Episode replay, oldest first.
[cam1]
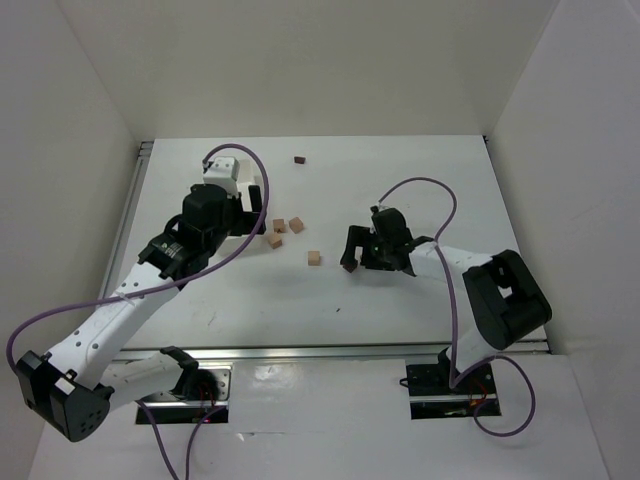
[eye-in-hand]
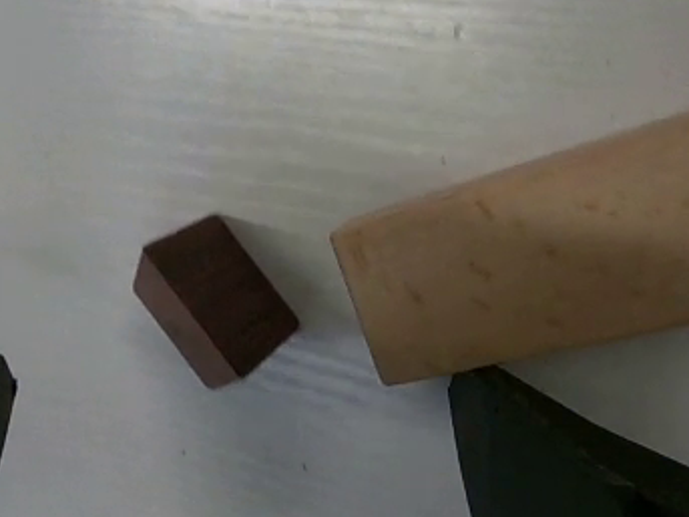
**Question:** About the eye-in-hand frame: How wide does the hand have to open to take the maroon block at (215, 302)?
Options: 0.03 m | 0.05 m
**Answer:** 0.03 m

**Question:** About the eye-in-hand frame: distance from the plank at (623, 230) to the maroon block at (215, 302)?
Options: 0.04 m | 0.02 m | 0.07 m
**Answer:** 0.07 m

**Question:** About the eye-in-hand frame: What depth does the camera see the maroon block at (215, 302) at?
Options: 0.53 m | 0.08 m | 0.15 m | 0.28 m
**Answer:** 0.15 m

